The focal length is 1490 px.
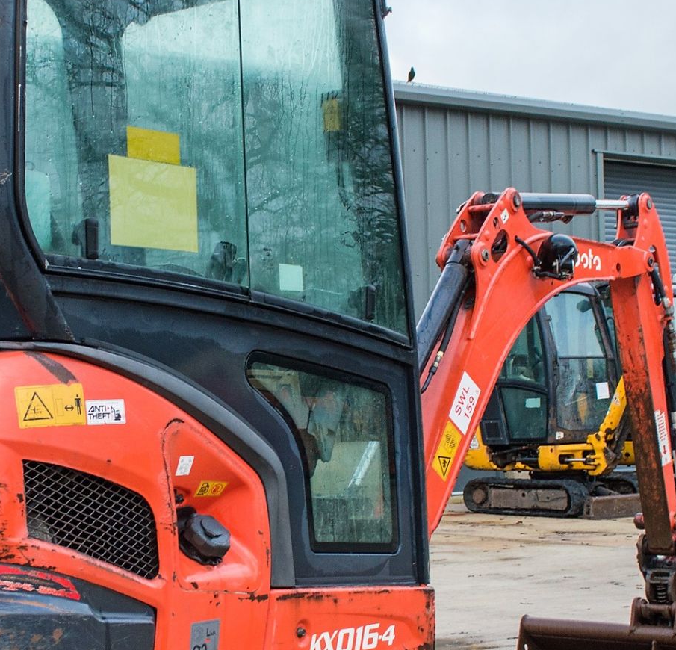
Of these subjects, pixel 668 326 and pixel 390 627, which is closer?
pixel 390 627

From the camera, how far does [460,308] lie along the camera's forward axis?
5.47 meters

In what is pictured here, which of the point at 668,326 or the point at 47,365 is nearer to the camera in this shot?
the point at 47,365

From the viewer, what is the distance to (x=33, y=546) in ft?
10.6

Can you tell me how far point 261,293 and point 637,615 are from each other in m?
3.48

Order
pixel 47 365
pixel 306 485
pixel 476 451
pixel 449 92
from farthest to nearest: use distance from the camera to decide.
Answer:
pixel 449 92, pixel 476 451, pixel 306 485, pixel 47 365

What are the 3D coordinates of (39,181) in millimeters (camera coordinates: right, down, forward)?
(-684, -330, 3389)

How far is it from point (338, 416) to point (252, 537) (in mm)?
593

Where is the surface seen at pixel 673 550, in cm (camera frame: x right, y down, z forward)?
(146, 99, 664)

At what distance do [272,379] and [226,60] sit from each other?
0.85 meters

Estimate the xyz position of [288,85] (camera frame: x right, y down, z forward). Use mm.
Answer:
(-138, -668, 4186)

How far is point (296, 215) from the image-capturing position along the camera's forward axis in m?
4.12

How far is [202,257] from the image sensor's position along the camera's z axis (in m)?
3.77

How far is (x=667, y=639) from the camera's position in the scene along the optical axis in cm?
649

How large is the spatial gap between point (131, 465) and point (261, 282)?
0.75 metres

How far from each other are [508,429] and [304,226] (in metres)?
15.2

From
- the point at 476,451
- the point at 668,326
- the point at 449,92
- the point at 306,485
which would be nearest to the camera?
the point at 306,485

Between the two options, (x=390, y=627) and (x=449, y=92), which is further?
(x=449, y=92)

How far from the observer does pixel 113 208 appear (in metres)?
3.56

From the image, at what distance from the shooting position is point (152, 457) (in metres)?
3.46

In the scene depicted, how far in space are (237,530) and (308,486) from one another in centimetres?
37

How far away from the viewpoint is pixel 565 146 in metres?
26.1

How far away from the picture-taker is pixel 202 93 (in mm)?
3871
